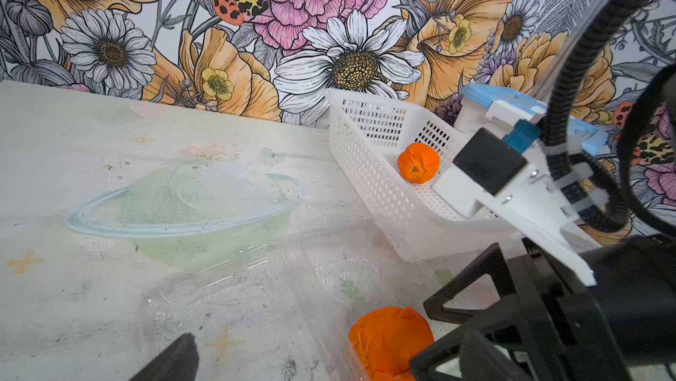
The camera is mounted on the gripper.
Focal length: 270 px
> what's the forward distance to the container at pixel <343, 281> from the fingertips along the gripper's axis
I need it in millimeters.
167
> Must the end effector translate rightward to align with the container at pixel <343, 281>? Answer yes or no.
Yes
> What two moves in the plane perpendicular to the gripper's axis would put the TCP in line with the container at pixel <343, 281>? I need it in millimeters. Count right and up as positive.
(12, -127)
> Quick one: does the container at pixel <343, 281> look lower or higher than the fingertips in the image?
Higher
